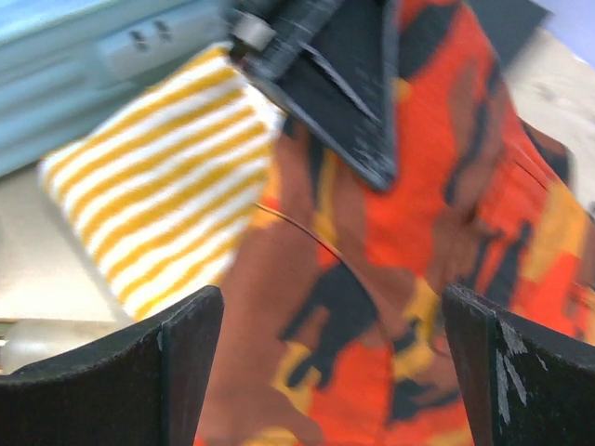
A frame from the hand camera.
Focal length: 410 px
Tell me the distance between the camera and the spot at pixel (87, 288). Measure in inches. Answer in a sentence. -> Relative to the camera, the spot at pixel (87, 288) sits at a depth of 12.2 inches.
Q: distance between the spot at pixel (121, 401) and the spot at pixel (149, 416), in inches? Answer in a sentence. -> A string stretched from the spot at pixel (121, 401) to the spot at pixel (149, 416) would measure 0.5 inches.
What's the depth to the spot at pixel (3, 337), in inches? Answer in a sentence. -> The spot at pixel (3, 337) is at a depth of 10.4 inches.
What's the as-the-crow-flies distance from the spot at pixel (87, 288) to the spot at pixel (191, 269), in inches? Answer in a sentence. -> The real-world distance between the spot at pixel (87, 288) and the spot at pixel (191, 269) is approximately 4.2 inches.
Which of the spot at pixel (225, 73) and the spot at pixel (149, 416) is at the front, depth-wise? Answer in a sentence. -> Between the spot at pixel (225, 73) and the spot at pixel (149, 416), the lens is nearest to the spot at pixel (149, 416).
